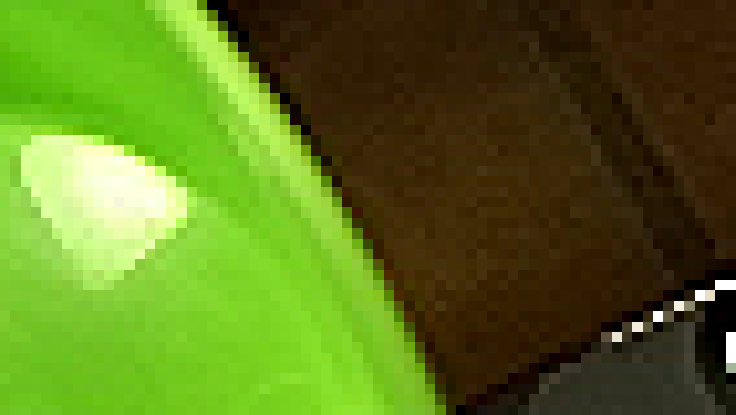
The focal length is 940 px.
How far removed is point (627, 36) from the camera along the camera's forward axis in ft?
3.079

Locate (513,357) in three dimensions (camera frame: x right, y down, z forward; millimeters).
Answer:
(148, 158, 999)

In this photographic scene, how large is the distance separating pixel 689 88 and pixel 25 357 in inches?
32.91

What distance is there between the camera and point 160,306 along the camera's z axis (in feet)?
0.524

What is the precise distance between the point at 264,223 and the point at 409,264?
924 millimetres

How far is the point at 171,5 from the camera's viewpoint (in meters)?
0.097

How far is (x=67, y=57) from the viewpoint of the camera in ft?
0.457

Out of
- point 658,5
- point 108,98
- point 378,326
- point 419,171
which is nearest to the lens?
point 378,326

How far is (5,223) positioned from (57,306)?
19 millimetres

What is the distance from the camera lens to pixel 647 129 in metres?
0.931

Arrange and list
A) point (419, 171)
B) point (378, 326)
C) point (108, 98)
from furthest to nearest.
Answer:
point (419, 171)
point (108, 98)
point (378, 326)

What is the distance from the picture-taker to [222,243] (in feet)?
0.509

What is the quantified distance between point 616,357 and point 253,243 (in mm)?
521

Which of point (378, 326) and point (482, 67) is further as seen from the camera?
point (482, 67)

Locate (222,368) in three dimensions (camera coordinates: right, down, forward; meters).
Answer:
(-0.025, 0.027, 0.156)

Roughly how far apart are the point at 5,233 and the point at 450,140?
34.88 inches

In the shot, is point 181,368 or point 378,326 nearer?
point 378,326

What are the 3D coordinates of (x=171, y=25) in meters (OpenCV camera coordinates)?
(-0.021, -0.019, 0.097)

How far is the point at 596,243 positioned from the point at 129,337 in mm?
839

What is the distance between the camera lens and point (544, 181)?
3.226 feet

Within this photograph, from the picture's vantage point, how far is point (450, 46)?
103.3 centimetres

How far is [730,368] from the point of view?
58.3cm
